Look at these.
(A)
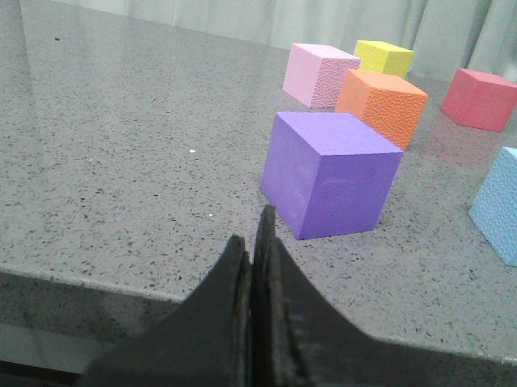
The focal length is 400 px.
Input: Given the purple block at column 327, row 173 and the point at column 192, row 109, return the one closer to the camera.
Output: purple block at column 327, row 173
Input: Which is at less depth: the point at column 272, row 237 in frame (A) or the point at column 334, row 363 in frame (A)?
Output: point at column 334, row 363 in frame (A)
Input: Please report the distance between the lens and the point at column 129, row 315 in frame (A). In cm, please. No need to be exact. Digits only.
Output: 19
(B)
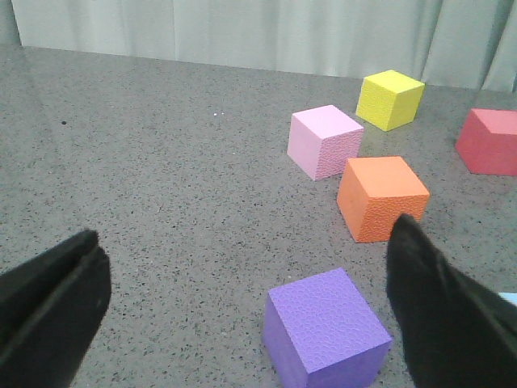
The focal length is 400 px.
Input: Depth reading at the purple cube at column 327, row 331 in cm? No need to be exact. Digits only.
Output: 25
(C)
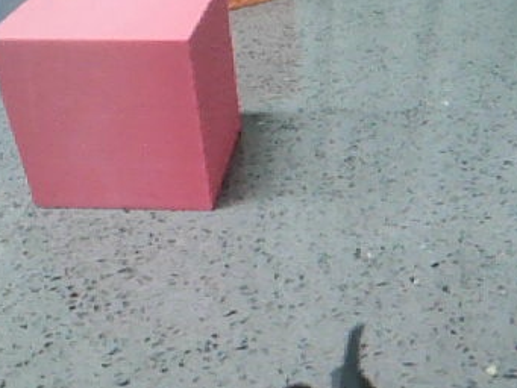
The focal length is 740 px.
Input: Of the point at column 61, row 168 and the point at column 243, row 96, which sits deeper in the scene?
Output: point at column 243, row 96
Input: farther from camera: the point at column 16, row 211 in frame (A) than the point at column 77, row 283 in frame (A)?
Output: yes
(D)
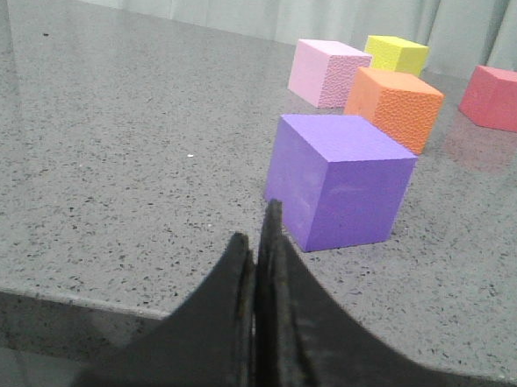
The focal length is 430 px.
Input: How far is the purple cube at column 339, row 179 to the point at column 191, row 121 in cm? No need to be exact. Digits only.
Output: 19
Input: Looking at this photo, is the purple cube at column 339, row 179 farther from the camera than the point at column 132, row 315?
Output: yes
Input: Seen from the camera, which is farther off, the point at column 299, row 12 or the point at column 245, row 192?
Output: point at column 299, row 12
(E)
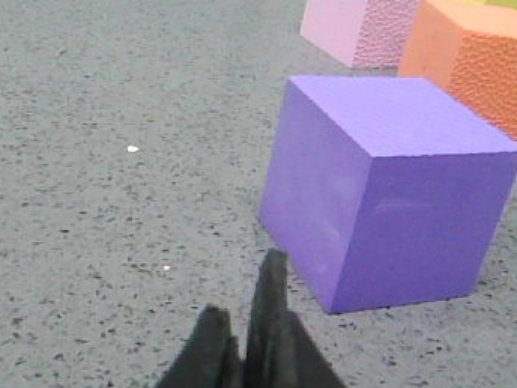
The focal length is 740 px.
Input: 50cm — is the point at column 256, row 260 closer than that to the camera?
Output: yes
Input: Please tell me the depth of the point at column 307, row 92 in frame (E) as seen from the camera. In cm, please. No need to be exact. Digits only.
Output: 25
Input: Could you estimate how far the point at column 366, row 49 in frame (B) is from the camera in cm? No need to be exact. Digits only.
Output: 69
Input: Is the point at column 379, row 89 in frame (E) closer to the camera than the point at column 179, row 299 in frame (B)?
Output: yes
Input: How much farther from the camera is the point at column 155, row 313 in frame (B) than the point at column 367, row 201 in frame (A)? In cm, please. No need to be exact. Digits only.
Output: 7
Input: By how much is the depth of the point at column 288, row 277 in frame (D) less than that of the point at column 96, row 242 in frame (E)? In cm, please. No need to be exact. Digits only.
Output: 16
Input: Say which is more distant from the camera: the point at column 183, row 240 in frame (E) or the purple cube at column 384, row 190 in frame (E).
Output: point at column 183, row 240 in frame (E)
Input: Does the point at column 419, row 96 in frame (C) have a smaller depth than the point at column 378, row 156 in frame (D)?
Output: no
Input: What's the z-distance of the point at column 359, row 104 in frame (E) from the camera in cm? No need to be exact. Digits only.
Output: 25
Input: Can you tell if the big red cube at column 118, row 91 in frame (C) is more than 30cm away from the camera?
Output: no
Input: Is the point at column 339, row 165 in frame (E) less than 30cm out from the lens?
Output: yes
